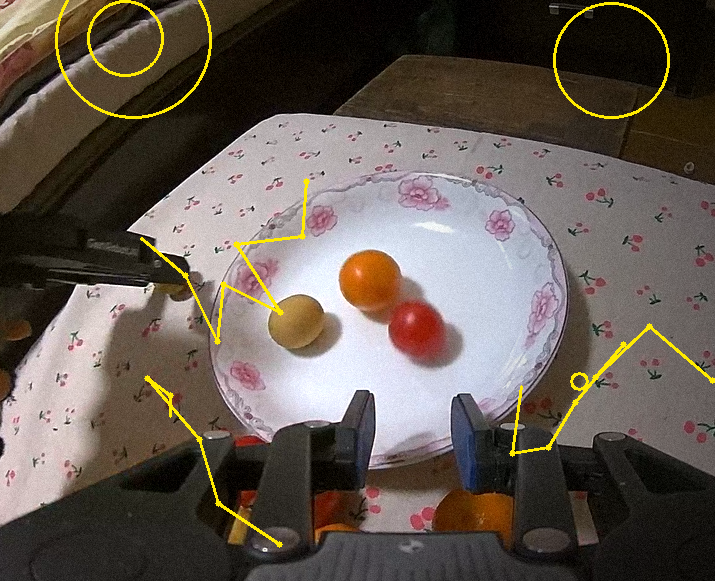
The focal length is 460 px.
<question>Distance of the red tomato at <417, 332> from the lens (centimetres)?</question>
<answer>About 21.1 centimeters</answer>
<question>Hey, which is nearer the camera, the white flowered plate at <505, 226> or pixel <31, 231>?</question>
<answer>Pixel <31, 231></answer>
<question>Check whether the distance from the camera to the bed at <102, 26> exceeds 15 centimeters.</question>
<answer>Yes</answer>
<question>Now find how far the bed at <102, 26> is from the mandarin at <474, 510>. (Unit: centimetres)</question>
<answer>About 49.1 centimeters</answer>
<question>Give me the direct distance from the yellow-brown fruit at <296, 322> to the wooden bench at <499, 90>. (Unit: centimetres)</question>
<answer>About 31.5 centimeters</answer>
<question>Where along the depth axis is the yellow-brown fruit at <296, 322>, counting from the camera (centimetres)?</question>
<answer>About 23.6 centimeters</answer>
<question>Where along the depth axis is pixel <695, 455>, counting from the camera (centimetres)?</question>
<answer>About 15.8 centimeters</answer>
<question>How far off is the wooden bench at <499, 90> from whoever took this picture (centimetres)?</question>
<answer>About 40.2 centimeters</answer>
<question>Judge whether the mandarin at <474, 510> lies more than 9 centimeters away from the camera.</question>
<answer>Yes</answer>
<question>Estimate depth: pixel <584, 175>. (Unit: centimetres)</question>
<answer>About 27.9 centimeters</answer>
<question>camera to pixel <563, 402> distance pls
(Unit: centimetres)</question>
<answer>About 19.7 centimeters</answer>
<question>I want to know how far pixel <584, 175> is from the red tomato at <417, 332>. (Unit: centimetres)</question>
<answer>About 17.2 centimeters</answer>
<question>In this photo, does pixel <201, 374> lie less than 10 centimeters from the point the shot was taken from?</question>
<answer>No</answer>
